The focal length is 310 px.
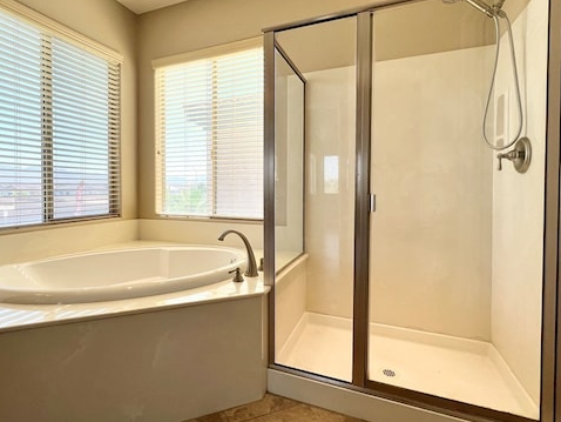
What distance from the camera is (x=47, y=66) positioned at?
1931mm

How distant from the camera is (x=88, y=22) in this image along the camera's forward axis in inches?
85.3

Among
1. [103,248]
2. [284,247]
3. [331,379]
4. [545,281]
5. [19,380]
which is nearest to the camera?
[19,380]

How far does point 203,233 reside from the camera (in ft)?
8.40

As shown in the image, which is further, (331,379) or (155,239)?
(155,239)

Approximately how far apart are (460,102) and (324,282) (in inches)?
57.5

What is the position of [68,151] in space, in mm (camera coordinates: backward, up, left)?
(-2120, 441, 1551)

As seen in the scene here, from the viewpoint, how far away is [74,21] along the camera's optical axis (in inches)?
81.0

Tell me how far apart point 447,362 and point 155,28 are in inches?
130

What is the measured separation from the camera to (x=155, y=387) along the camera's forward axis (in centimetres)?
134

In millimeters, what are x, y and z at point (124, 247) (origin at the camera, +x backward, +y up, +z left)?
(-2374, -280, 1233)

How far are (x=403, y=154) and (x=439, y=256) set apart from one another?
2.30 feet

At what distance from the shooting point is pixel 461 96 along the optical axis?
6.43 ft

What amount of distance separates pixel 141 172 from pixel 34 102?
39.3 inches

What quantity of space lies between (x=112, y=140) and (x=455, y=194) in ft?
8.52

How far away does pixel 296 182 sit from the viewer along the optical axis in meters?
2.19

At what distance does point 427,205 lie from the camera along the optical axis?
83.4 inches

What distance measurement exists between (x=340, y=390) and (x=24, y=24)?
277 centimetres

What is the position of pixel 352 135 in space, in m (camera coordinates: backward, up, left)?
(-2.09, 0.51, -0.47)

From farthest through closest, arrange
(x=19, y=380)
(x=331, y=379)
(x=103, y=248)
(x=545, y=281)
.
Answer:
1. (x=103, y=248)
2. (x=331, y=379)
3. (x=545, y=281)
4. (x=19, y=380)

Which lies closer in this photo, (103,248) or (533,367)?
(533,367)

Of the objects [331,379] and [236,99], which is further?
[236,99]

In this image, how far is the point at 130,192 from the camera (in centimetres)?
267
